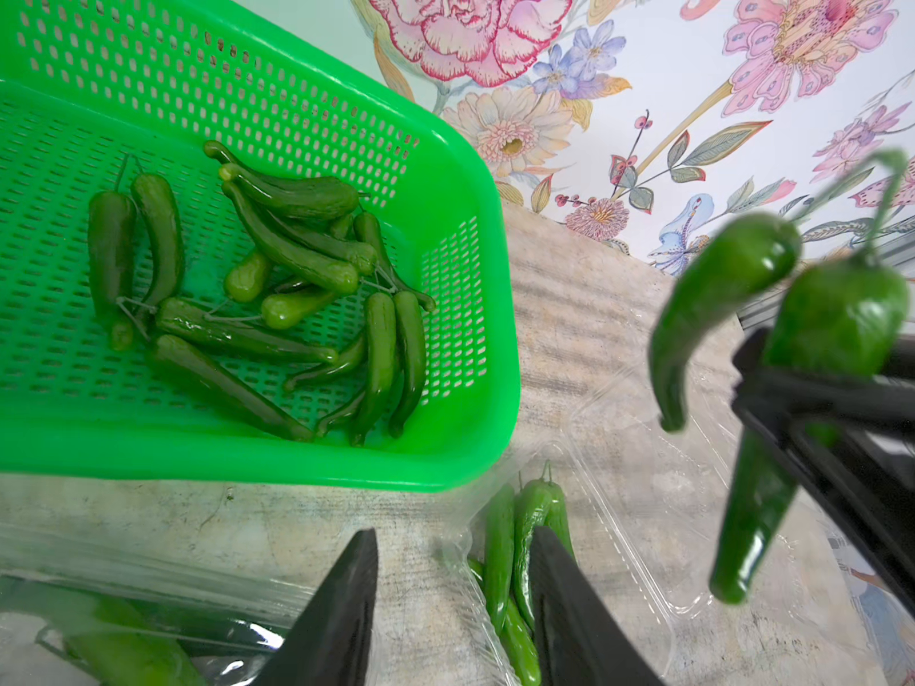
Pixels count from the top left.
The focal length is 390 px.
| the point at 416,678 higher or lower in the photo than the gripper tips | lower |
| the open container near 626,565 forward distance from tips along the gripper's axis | 16 centimeters |
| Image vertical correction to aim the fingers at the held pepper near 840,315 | up |
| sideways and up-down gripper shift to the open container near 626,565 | 16 centimeters to the right and 25 centimeters down |
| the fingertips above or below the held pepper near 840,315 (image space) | below |
